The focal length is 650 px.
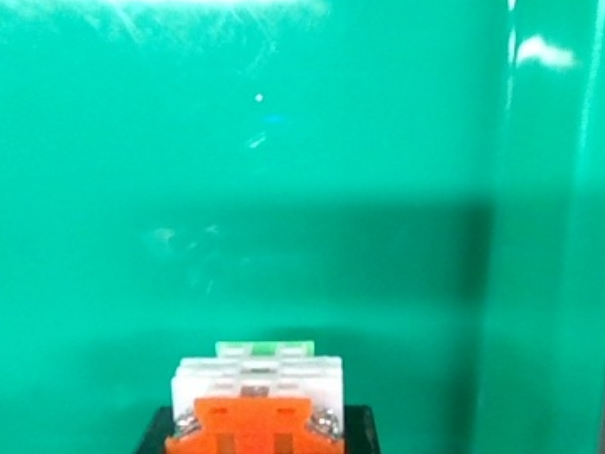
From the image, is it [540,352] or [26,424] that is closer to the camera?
[540,352]

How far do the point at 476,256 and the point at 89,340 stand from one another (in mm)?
115

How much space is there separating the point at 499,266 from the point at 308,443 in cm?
7.9

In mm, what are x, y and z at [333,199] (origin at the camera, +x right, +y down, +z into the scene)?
(9, -8, 185)

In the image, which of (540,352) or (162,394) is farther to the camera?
(162,394)

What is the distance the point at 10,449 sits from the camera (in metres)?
0.197

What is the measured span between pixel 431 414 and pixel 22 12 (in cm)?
16.3

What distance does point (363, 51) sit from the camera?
177 mm

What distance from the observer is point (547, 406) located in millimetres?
169

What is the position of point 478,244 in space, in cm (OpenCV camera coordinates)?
(5.1, 0.5, 18.7)

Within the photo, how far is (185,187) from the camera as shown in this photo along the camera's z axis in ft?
0.601

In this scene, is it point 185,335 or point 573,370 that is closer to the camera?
point 573,370

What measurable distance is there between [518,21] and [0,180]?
14.8cm

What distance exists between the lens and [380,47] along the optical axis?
17.7 centimetres

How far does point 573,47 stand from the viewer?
0.156 metres

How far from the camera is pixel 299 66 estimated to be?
0.177 m

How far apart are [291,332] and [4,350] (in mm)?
85

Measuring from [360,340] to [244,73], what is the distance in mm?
84

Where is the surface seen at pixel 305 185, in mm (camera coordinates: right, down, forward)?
(1, -12, 184)

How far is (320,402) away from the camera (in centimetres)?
14.2

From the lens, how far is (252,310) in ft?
0.625
